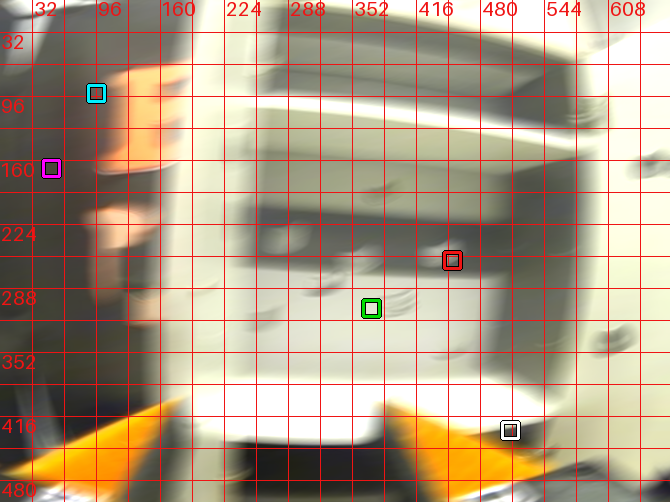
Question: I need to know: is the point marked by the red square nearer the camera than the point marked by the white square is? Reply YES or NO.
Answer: NO

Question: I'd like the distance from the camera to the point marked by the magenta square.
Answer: roughly 343mm

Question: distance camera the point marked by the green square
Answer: roughly 347mm

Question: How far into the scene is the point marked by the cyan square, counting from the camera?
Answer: roughly 355mm

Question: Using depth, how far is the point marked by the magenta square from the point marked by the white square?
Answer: roughly 496mm

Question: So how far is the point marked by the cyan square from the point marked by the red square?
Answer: roughly 418mm

